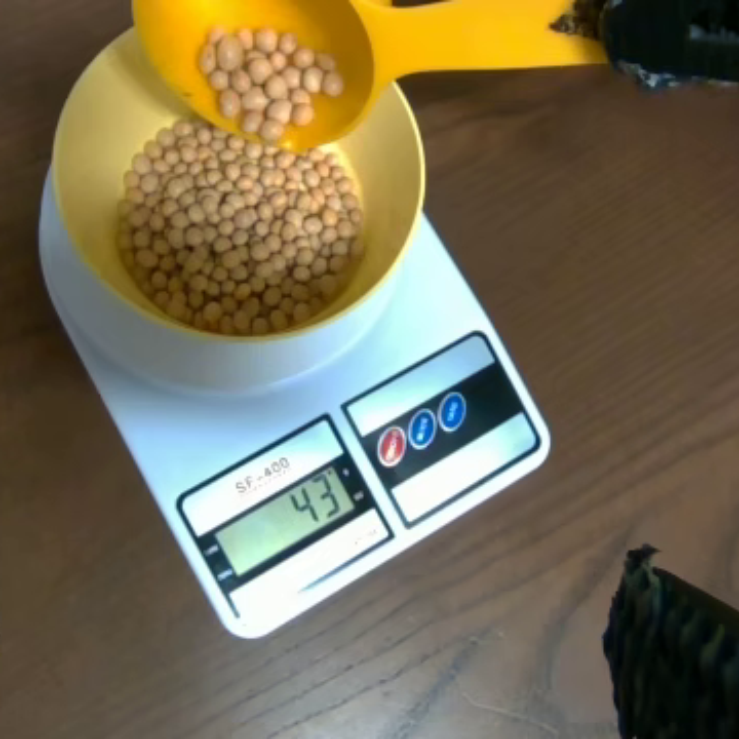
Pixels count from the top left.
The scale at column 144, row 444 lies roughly 16.6 cm from the fingertips.
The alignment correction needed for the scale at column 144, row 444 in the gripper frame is 5.9 cm to the left and 6.3 cm down.
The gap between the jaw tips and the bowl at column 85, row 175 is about 17.5 cm.
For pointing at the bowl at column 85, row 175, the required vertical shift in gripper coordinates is up.
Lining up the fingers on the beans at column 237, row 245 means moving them 2.3 cm to the left and 0.6 cm up.
